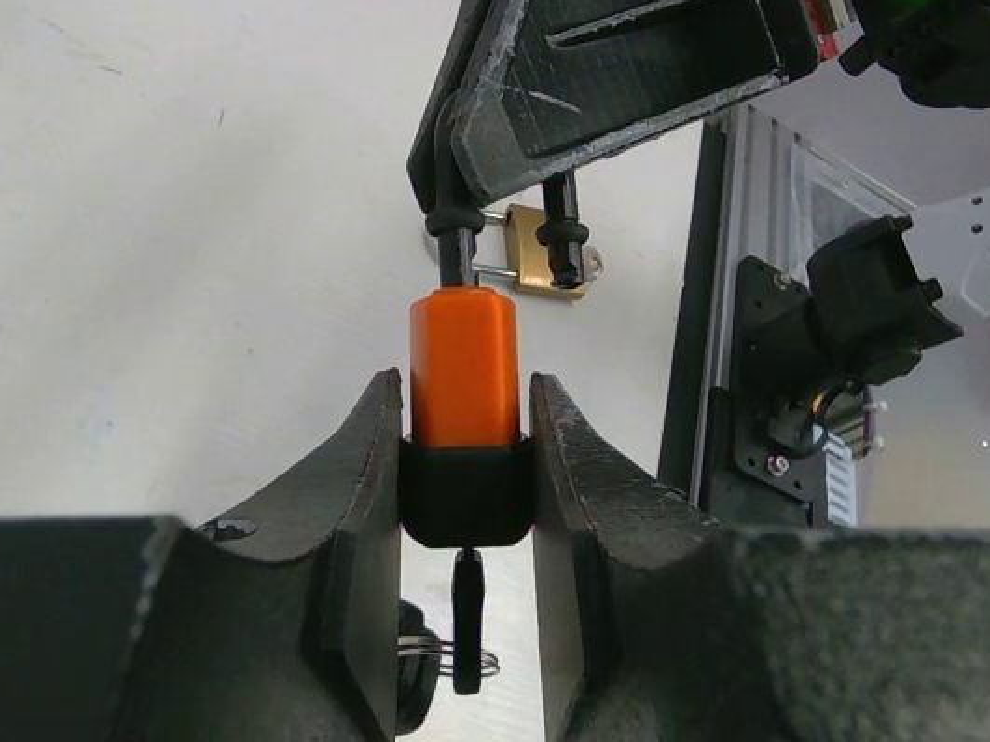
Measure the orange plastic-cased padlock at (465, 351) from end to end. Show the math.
Actual span ≈ 2.6 cm
Edges: (465, 288), (465, 446)
Span in the image = 446 − 288 = 158 px
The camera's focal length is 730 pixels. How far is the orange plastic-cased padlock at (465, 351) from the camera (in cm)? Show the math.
Depth = focal length × actual span / span in the image = 730 × 2.6 / 158 = 12.0 cm
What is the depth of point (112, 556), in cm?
3.4
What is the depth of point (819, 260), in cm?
47.5
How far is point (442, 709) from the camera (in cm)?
34.8
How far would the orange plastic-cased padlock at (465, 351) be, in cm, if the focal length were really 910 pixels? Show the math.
Depth = focal length × actual span / span in the image = 910 × 2.6 / 158 = 15.0 cm
